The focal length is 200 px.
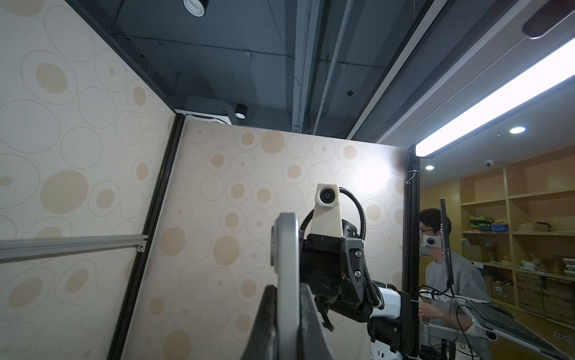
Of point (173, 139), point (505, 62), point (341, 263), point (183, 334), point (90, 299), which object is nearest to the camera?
point (341, 263)

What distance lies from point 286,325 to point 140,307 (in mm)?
973

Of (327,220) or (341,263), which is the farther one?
(327,220)

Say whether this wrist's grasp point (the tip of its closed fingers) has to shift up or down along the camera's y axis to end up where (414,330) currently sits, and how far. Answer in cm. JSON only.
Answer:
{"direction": "down", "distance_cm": 29.7}

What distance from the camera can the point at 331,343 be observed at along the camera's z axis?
72.1cm

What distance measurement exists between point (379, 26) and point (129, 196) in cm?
305.2

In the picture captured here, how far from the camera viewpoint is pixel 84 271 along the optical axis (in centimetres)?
58.6

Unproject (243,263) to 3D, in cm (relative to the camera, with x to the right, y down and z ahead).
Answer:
(-16.1, 30.6, 78.6)

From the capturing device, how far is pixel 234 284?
0.770 meters

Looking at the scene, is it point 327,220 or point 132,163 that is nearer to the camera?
point 327,220

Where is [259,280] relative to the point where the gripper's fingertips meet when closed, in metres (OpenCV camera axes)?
(-0.095, 0.310, 0.677)

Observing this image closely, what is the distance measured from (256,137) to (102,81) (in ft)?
1.711

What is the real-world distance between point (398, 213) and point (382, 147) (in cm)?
26.8

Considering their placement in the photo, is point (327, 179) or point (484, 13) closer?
point (327, 179)

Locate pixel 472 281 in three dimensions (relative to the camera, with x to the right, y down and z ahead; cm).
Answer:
(112.3, 56.8, 120.4)

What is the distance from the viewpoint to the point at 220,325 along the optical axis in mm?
740

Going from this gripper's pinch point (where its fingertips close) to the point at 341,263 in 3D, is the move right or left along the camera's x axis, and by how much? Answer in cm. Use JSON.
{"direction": "right", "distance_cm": 6.3}

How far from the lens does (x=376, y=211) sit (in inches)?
32.33

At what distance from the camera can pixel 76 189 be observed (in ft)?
1.765

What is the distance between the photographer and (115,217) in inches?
26.22

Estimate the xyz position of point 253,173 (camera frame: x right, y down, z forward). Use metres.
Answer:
(-0.137, -0.026, 0.868)

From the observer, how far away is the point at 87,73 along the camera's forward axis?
1.721 ft

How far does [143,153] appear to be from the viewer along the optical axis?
2.458ft

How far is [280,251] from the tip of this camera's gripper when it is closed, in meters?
0.031

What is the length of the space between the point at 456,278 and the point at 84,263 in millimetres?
1817

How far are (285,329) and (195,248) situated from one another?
84.5 centimetres

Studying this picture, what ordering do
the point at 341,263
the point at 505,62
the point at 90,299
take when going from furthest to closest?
1. the point at 505,62
2. the point at 90,299
3. the point at 341,263
